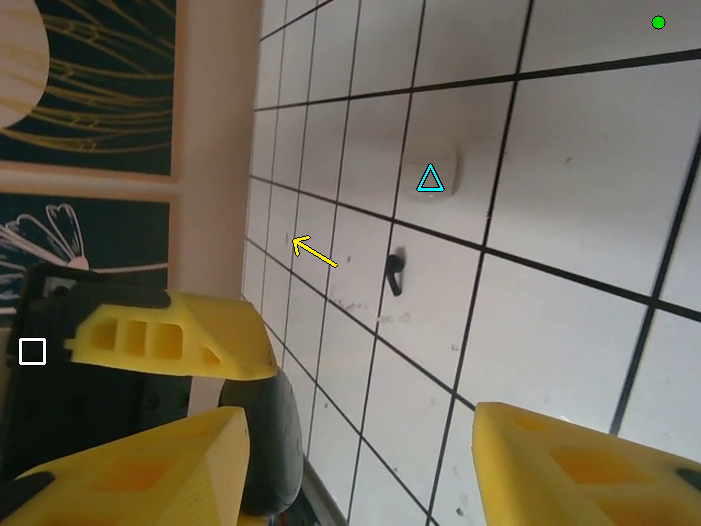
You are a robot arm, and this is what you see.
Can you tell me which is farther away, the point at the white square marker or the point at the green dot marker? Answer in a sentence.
As for the point at the white square marker and the point at the green dot marker, the farther away is the point at the green dot marker.

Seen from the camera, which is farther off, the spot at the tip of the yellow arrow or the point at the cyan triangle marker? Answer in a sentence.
Comparing the spot at the tip of the yellow arrow with the point at the cyan triangle marker, the object at greater depth is the spot at the tip of the yellow arrow.

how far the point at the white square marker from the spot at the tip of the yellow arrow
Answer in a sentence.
Measured point to point, the point at the white square marker and the spot at the tip of the yellow arrow are 394mm apart.

